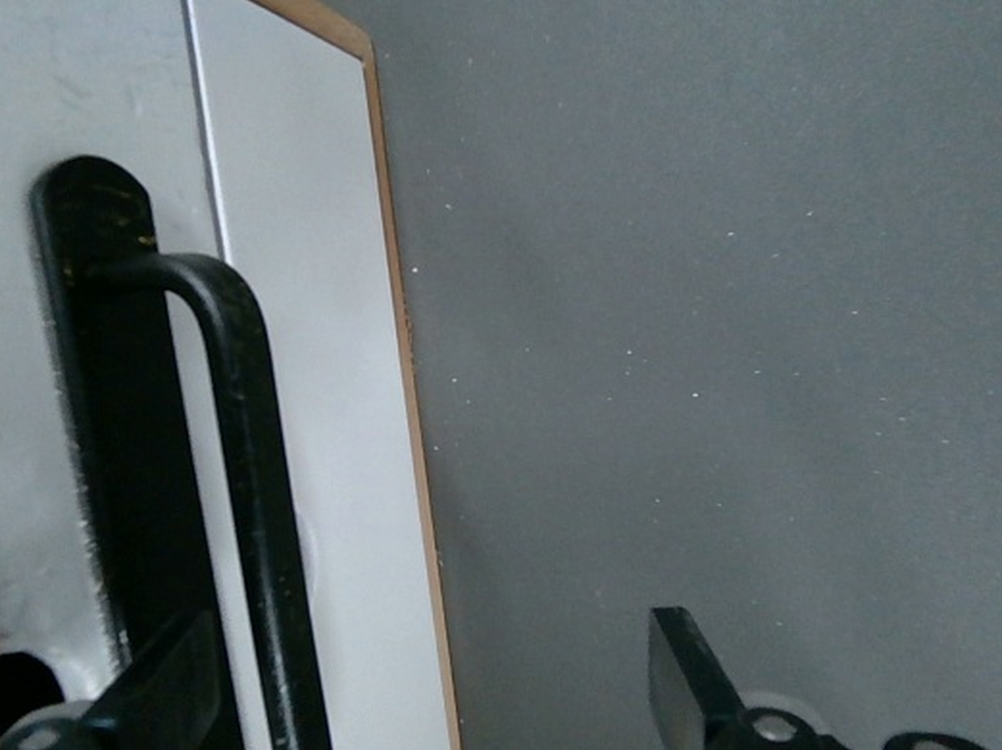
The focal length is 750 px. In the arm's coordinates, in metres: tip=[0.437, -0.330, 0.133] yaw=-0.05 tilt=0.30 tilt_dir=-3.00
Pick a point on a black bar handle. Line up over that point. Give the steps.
Black bar handle: pixel (254, 487)
Going straight down, the gripper lands at: (558, 483)
Gap right in the picture ≈ -0.028 m
Gap up in the picture ≈ 0.044 m
Picture right, in the arm's axes = (cos(yaw), sin(yaw)) = (cos(-0.05), sin(-0.05)) = (0.999, -0.050)
Picture up, in the arm's axes = (-sin(yaw), cos(yaw)) = (0.050, 0.999)
Move = gap right × picture right + gap up × picture up = -0.028 × (0.999, -0.050) + 0.044 × (0.050, 0.999) = (-0.026, 0.045) m
New position = tip + move = (0.437, -0.330) + (-0.026, 0.045) = (0.411, -0.285) m
Length of the move = √((-0.026)² + 0.045²) = 0.052 m
Lined up already (within 0.02 m)? 0.052 ≥ 0.02, so no
